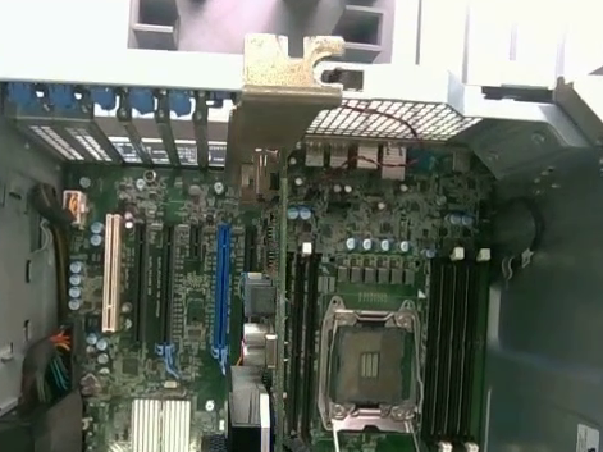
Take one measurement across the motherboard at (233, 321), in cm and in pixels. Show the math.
Real size: about 31.2 cm
Edge pixels: (73, 316), (483, 329)
Size in pixels = sqrt((483 - 73)^2 + (329 - 316)^2) = 410 px
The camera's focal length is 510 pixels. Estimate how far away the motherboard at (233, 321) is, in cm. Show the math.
Depth = focal length * real size / size in pixels = 510 * 31.2 / 410 = 38.8 cm
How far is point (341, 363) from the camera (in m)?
0.384
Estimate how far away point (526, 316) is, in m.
0.343
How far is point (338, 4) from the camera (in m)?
0.392
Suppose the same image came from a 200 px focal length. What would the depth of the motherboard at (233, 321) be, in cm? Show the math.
Depth = focal length * real size / size in pixels = 200 * 31.2 / 410 = 15.2 cm
